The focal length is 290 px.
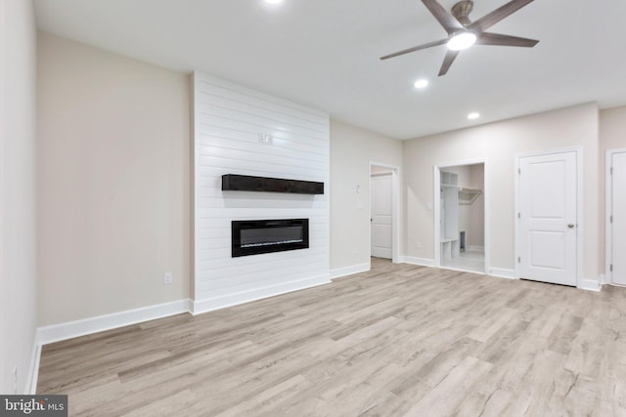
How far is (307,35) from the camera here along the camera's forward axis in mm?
2725

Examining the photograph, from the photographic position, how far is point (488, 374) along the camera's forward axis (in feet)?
7.05

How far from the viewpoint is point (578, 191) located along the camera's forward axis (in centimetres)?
445

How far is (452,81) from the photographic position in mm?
3654

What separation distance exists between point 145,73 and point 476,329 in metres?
4.43

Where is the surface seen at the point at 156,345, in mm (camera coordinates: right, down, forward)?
(-1394, 1223, 2615)

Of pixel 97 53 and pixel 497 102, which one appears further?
pixel 497 102

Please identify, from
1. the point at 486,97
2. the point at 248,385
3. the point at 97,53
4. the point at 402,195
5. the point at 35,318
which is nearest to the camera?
the point at 248,385

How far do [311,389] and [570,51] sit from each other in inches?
155

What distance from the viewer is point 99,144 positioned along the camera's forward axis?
115 inches

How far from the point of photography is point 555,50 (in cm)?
292

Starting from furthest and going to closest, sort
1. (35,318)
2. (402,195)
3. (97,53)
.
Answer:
(402,195)
(97,53)
(35,318)

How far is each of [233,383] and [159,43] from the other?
10.2 ft

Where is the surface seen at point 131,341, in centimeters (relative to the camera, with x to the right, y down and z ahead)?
(-167, 122, 269)

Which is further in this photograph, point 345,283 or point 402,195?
point 402,195

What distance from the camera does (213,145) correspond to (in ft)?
11.7

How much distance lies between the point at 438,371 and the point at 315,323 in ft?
4.26

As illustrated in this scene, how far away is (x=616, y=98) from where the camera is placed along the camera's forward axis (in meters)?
4.19

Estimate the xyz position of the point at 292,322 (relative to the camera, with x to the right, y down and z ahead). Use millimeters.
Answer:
(-215, 1228, 3141)

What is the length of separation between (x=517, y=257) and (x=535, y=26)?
12.4 ft

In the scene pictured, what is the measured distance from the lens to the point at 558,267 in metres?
4.64

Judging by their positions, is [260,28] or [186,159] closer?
[260,28]

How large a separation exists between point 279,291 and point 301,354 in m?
1.77
